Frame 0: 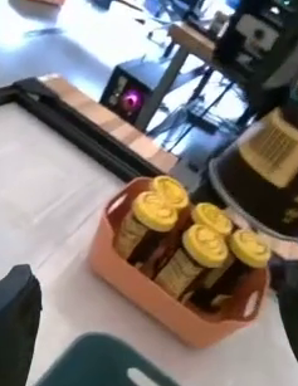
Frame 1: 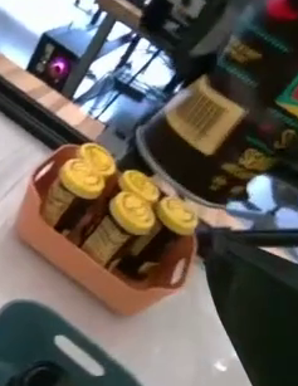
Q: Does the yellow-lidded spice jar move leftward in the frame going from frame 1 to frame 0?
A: no
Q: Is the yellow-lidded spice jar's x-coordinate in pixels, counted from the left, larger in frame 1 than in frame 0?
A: no
